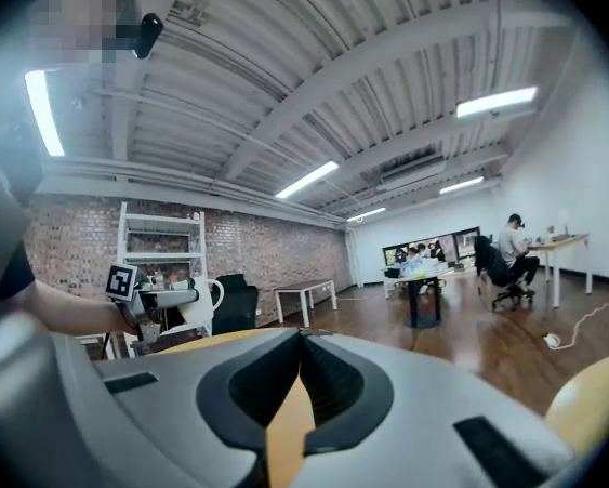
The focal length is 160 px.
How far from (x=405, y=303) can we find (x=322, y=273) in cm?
216.1

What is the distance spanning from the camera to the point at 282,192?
239.3 centimetres

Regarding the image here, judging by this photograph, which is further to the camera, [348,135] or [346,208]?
[346,208]

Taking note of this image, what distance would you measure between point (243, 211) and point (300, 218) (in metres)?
1.553

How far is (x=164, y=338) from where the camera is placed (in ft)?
4.800

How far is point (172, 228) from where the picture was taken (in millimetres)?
1695

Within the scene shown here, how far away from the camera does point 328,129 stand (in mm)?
1924

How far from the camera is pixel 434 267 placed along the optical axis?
5.257 feet

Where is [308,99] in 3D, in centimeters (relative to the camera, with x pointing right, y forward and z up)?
(4.5, 122.2, 132.9)

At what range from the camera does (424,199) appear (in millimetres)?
3705

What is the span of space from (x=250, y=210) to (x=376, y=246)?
3.870 metres

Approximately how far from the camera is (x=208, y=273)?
217.9 cm

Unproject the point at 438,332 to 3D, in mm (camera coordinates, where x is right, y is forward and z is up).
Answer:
(1516, 1404, -986)

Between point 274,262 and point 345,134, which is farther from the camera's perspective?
point 274,262

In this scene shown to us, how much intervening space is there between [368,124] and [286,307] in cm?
337.7

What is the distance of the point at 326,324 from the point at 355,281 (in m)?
3.232

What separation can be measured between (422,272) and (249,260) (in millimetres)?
2569

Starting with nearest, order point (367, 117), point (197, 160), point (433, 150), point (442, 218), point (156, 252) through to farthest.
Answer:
point (156, 252)
point (367, 117)
point (197, 160)
point (433, 150)
point (442, 218)

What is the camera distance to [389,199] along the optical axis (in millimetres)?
4248

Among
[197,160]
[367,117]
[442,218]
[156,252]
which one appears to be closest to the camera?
[156,252]

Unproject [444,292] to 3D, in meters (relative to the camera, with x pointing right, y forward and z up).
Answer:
(2.704, 2.545, -0.923)

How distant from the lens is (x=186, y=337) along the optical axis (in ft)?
5.471

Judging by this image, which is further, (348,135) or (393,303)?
(393,303)
